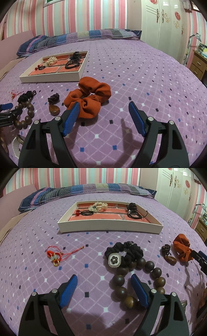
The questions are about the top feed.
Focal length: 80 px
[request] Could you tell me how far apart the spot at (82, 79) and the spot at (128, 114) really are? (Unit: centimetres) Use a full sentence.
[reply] The Euclidean distance from the spot at (82, 79) to the spot at (128, 114) measures 11.4 centimetres.
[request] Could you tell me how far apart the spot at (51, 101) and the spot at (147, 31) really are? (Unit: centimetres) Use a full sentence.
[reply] The Euclidean distance from the spot at (51, 101) to the spot at (147, 31) measures 143.6 centimetres.
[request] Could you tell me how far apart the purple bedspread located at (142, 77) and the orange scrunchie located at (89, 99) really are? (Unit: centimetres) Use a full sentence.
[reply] The Euclidean distance from the purple bedspread located at (142, 77) to the orange scrunchie located at (89, 99) measures 19.5 centimetres.
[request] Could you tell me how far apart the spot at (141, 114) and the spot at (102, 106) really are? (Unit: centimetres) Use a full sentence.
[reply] The Euclidean distance from the spot at (141, 114) to the spot at (102, 106) measures 9.7 centimetres.
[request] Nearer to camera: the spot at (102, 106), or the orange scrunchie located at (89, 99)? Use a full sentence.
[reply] Of the spot at (102, 106) and the orange scrunchie located at (89, 99), the one in front from the camera's view is the orange scrunchie located at (89, 99).
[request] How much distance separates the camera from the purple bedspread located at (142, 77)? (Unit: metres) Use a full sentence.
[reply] The camera is separated from the purple bedspread located at (142, 77) by 0.244 metres.
